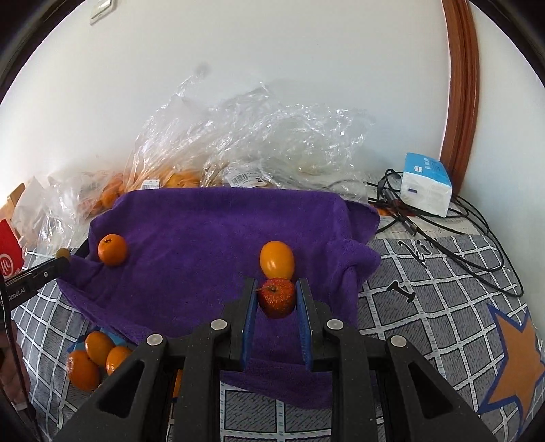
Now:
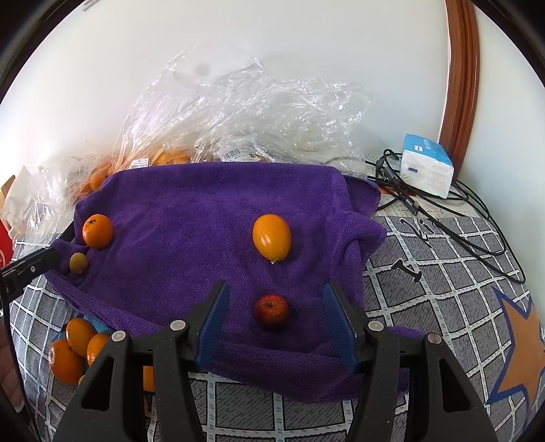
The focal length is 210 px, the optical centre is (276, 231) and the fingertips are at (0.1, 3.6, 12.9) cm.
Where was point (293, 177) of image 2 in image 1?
[297, 204]
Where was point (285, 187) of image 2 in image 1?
[290, 213]
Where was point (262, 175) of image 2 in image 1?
[269, 201]
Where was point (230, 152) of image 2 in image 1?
[238, 177]
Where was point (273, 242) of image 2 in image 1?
[278, 267]
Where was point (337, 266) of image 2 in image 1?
[335, 289]
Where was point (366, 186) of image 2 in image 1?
[366, 211]
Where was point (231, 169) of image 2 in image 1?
[239, 195]
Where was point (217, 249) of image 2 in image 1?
[228, 271]
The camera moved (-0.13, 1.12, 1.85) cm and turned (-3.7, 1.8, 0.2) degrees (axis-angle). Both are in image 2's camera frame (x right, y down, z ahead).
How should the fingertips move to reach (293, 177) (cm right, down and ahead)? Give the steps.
Match in image 1: (297, 204)
Lens distortion: too large to triangulate
Depth by eye ~ 23.2 cm
Right of the camera = (x - centre x) * depth / focal length = (293 - 276) * 23.2 / 210 = 1.9 cm
Down from the camera = (y - centre y) * depth / focal length = (177 - 231) * 23.2 / 210 = -6.0 cm
Offset = (right, down, depth) - fingertips = (1.9, -6.0, 23.2) - (0.1, 3.6, 12.9) = (1.8, -9.6, 10.3) cm
Would closing now pinch that exact spot? no
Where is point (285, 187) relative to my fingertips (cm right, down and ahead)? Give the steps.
Match in image 1: (290, 213)
Lens distortion: too large to triangulate
Depth by eye ~ 23.5 cm
Right of the camera = (x - centre x) * depth / focal length = (285 - 276) * 23.5 / 210 = 1.0 cm
Down from the camera = (y - centre y) * depth / focal length = (187 - 231) * 23.5 / 210 = -4.9 cm
Offset = (right, down, depth) - fingertips = (1.0, -4.9, 23.5) - (0.1, 3.6, 12.9) = (0.9, -8.5, 10.6) cm
Would closing now pinch that exact spot? no
